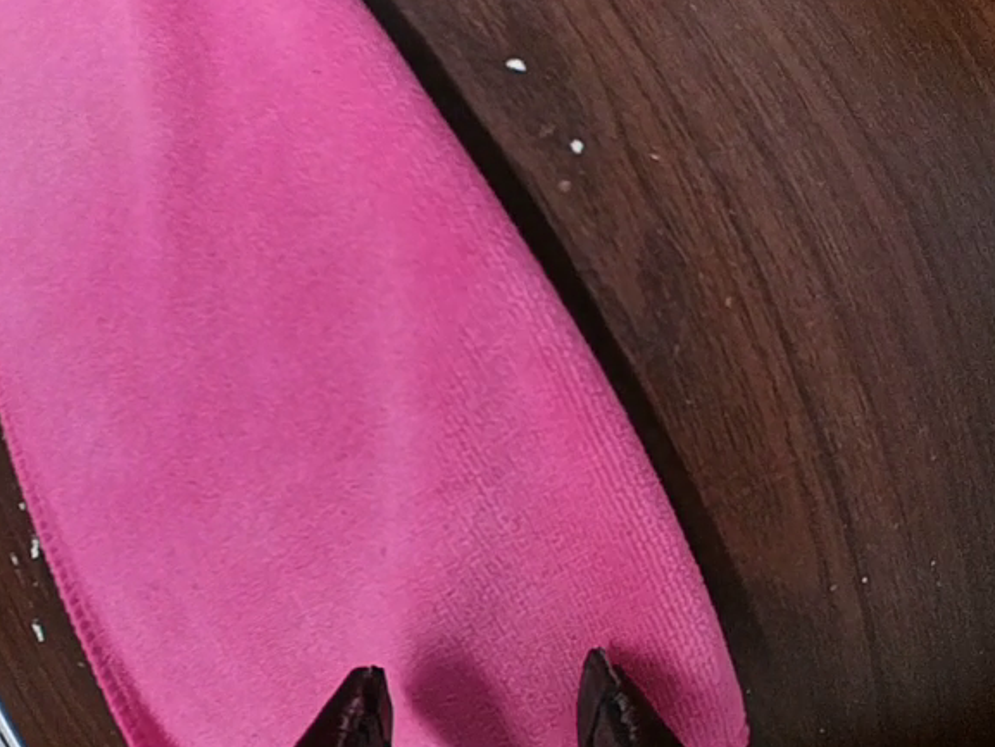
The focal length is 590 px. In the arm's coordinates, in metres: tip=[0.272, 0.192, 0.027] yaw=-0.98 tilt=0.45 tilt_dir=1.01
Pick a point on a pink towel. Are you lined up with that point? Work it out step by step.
Pink towel: at (323, 440)
Spot straight below the gripper: (500, 656)
Error right in the image ≈ -0.035 m
Error up in the image ≈ 0.044 m
Image right, in the arm's axes = (cos(yaw), sin(yaw)) = (cos(-0.98), sin(-0.98)) = (0.557, -0.830)
Image up, in the arm's axes = (-sin(yaw), cos(yaw)) = (0.830, 0.557)
Move = error right × image right + error up × image up = -0.035 × (0.557, -0.830) + 0.044 × (0.830, 0.557) = (0.017, 0.054) m
Target = tip + move = (0.272, 0.192) + (0.017, 0.054) = (0.289, 0.246) m
Length of the move = √(0.017² + 0.054²) = 0.057 m
Lined up (within 0.02 m)? 0.057 ≥ 0.02, so no
